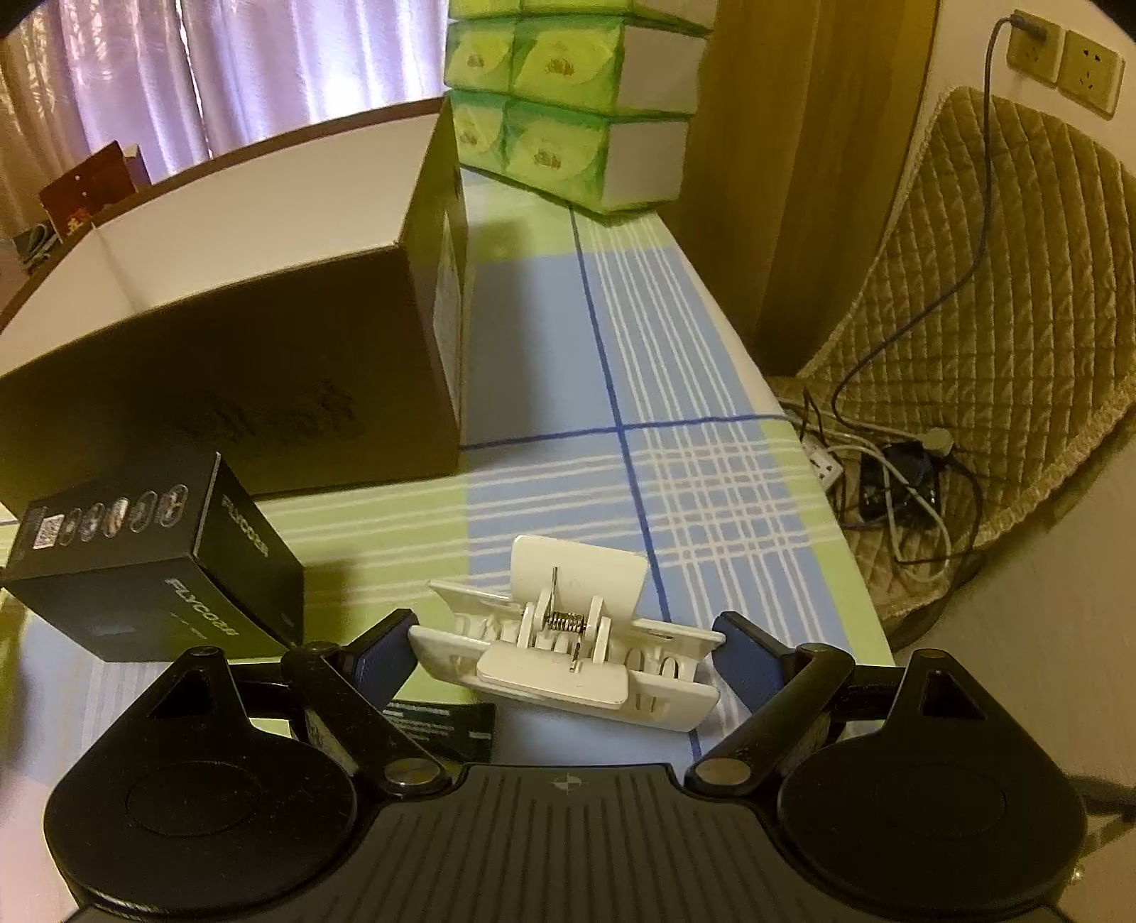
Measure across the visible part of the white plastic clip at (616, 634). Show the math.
Actual span ≈ 7.1 cm
Edges: (443, 600), (711, 654)
Apparent span = √((711 - 443)² + (654 - 600)²) = 273 px
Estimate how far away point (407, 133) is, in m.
0.302
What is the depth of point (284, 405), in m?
0.190
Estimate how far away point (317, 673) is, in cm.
8.1
